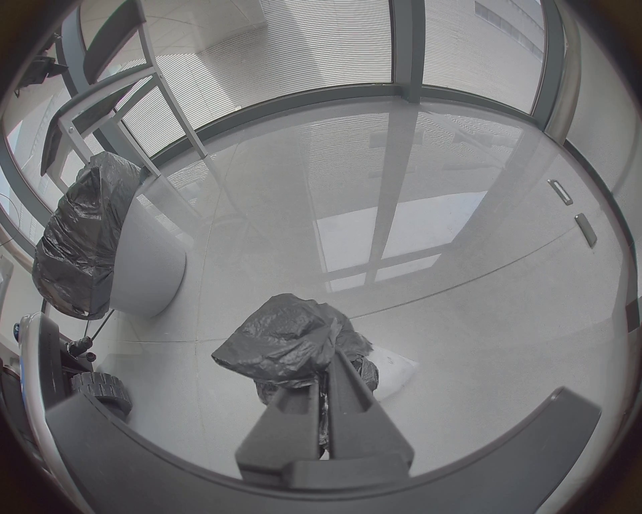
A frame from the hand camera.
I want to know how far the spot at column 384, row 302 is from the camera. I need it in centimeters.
I'd say 21.0 cm.
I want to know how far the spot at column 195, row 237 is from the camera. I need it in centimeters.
I'd say 33.2 cm.
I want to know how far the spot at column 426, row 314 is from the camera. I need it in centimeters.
I'd say 19.2 cm.
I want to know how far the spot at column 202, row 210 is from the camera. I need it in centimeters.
I'd say 37.7 cm.
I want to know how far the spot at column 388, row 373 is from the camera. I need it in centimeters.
I'd say 16.0 cm.
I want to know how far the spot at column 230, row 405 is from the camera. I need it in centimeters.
I'd say 16.7 cm.
